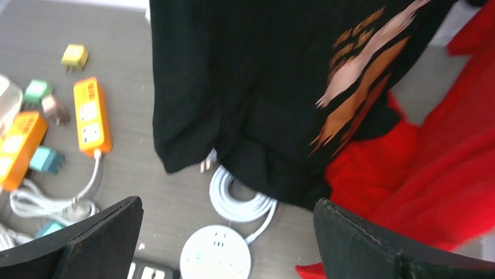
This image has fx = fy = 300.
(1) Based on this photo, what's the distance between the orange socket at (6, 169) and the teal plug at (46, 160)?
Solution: 6.3 cm
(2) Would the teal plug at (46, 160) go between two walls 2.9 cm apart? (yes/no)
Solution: no
